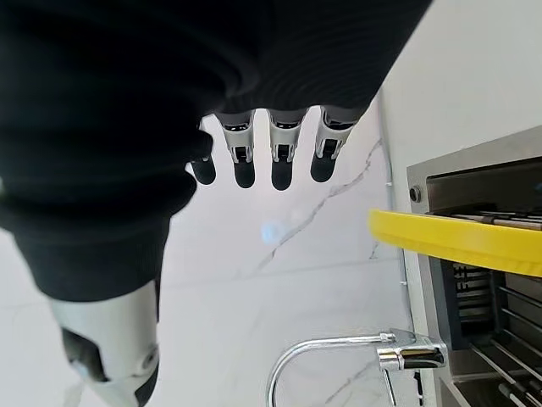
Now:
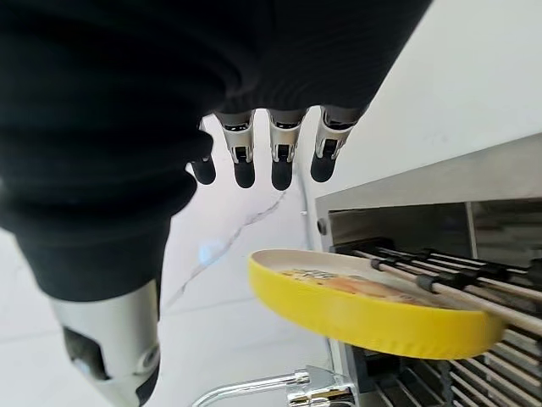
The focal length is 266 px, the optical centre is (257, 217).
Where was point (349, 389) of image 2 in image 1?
[437, 349]
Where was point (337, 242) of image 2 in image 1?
[434, 208]
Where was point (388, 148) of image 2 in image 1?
[505, 107]
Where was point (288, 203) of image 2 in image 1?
[373, 175]
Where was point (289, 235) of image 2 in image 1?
[373, 206]
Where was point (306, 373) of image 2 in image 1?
[391, 334]
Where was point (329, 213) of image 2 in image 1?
[428, 179]
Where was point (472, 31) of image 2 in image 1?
out of view
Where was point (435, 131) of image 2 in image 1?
out of view
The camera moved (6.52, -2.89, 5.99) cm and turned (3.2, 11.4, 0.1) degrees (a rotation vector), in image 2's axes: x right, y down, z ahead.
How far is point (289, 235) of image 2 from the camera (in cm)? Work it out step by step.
Same point in image 1: (373, 206)
Lens distortion: small
Corrected for the turn = (373, 206) rotated by (-3.2, -11.4, -0.1) degrees = (314, 221)
Parallax in x = 314 - 289 = 25 px
Pixels from centre = 314 - 257 = 57 px
Depth = (focal length * move right - pixels from centre * move ahead) / parallax = (266 * 6.52 - 57 * 5.99) / 25 = (1734.32 - 341.43) / 25 = 1392.89 / 25 = 55.7 cm
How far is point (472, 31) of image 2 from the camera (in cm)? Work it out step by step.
Same point in image 1: out of view, so can't triangulate
Depth ≈ 13.8 cm
